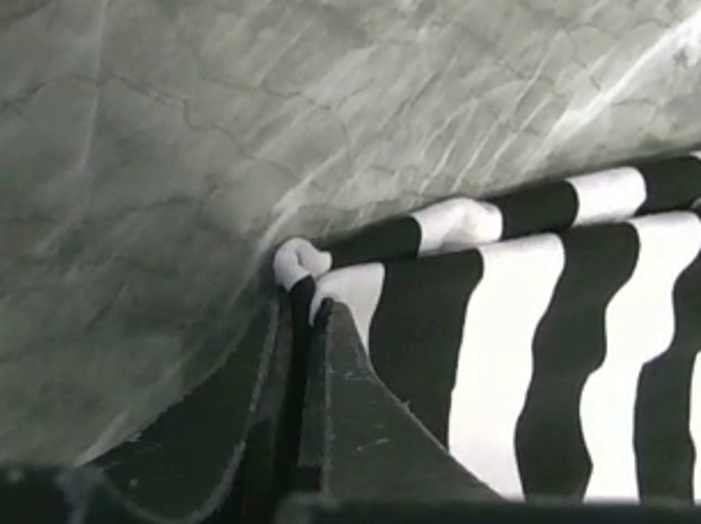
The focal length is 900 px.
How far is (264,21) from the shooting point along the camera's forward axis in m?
0.12

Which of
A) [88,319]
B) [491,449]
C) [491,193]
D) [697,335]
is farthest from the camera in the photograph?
[697,335]

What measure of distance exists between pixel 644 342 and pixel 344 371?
0.409 ft

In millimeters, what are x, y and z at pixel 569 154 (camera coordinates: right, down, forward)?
(43, -21, 177)

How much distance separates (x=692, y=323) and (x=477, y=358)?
73 millimetres

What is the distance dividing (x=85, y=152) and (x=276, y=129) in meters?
0.03

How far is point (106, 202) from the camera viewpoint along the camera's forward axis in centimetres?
12.5

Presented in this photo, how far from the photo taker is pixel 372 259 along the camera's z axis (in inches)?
6.16

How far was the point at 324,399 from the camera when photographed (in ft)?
0.33

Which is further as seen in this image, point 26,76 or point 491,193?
point 491,193

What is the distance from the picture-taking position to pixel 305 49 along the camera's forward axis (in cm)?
13.1

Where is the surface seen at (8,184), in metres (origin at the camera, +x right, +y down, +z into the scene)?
(-0.045, -0.010, 0.116)

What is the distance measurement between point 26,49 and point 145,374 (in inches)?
2.27

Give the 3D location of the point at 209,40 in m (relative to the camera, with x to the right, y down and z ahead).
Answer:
(-0.019, -0.031, 0.122)

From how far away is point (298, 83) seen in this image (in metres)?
0.13

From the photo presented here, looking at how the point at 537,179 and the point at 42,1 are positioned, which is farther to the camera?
the point at 537,179

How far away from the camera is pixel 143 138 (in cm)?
12.4

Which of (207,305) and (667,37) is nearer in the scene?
(207,305)

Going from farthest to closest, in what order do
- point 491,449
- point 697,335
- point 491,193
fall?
point 697,335 → point 491,449 → point 491,193

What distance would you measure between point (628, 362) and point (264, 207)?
10.9 cm

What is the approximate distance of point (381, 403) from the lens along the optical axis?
9.9 cm

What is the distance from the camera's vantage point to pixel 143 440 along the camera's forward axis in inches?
3.47

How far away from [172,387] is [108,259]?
0.03 metres
